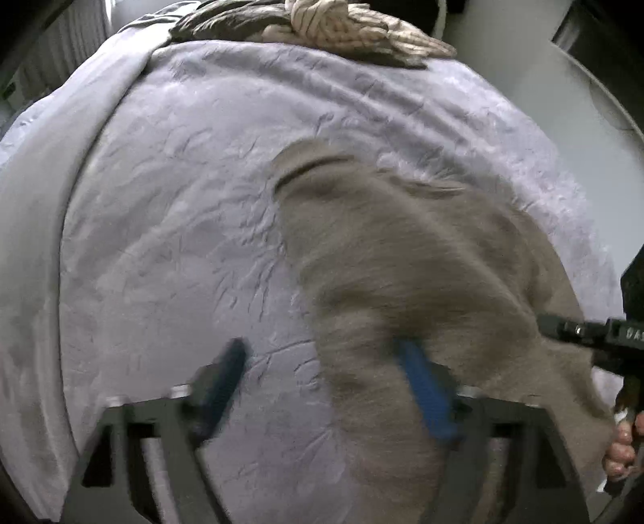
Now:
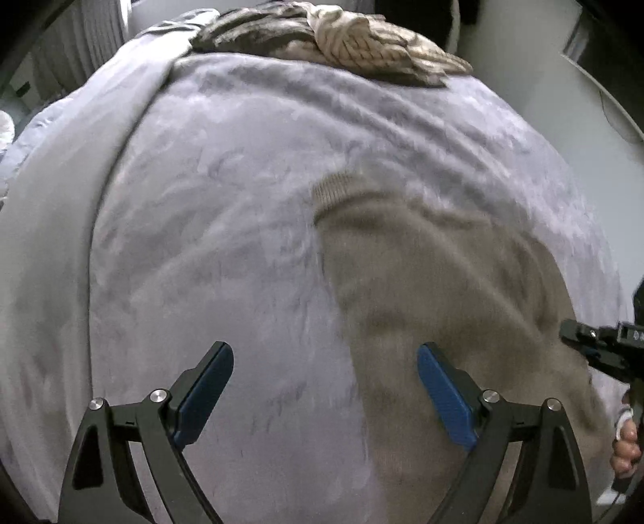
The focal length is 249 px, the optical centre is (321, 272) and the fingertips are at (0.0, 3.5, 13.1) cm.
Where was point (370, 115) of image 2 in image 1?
[342, 89]
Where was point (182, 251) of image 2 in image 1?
[146, 231]
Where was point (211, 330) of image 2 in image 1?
[172, 311]
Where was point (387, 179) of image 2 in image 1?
[357, 150]
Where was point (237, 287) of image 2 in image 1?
[197, 266]
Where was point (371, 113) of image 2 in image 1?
[344, 88]
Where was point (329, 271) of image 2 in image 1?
[289, 244]
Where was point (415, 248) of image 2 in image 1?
[382, 217]
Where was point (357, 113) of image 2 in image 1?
[328, 88]
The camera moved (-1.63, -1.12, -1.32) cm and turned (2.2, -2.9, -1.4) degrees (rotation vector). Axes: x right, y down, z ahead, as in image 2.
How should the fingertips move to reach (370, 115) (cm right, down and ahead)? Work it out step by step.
Match in image 1: (342, 89)
Lens distortion: too large to triangulate
Depth ≈ 24.3 cm
Right of the camera ≈ 5.7 cm
Down from the camera ≈ -18.2 cm
Offset = (right, down, depth) − fingertips = (5.7, -18.2, 24.3) − (0.0, 3.5, 13.1) = (5.7, -21.7, 11.2) cm
Between the fingers? no
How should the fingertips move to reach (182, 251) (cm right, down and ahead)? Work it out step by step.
Match in image 1: (146, 231)
Lens distortion: too large to triangulate
Depth ≈ 18.0 cm
Right of the camera ≈ -11.3 cm
Down from the camera ≈ -1.7 cm
Offset = (right, down, depth) − fingertips = (-11.3, -1.7, 18.0) − (0.0, 3.5, 13.1) = (-11.3, -5.2, 4.9) cm
Between the fingers? no
